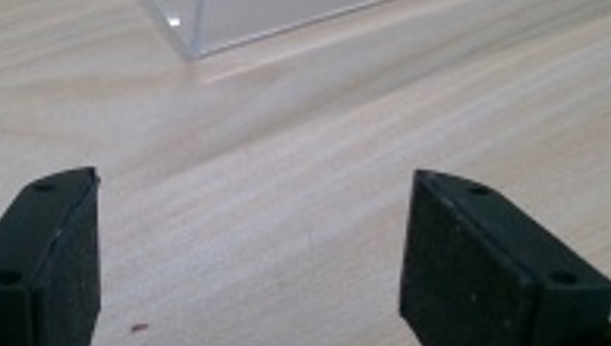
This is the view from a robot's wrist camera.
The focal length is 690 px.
Does the camera see the spot at pixel 26,171 from a shorter distance than the spot at pixel 225,117?
Yes.

Please identify which of the spot at pixel 181,171 and the spot at pixel 511,322 is nearest the camera. Reply in plain English.
The spot at pixel 511,322 sits closer.

what depth is the spot at pixel 225,187 at
Report lengths in centimeters. Reply in plain English.
I'd say 16.5cm.

How far does the spot at pixel 448,196 lie from the point of view of this shot? Report lengths in centimeters. Reply in plain English.
10.1cm, roughly.

Distance of the spot at pixel 341,240 from the lens? Report lengths in centimeters. Reply in plain English.
It's about 16.4cm away.

From the spot at pixel 26,171, how far is the spot at pixel 341,240? Report lengths in centimeters. Reply in plain English.
Roughly 7.6cm in a straight line.

Straight-line distance, the spot at pixel 225,117 to the spot at pixel 181,171? Report lengths in centimeters. Reply in plain English.
Estimated: 2.2cm.

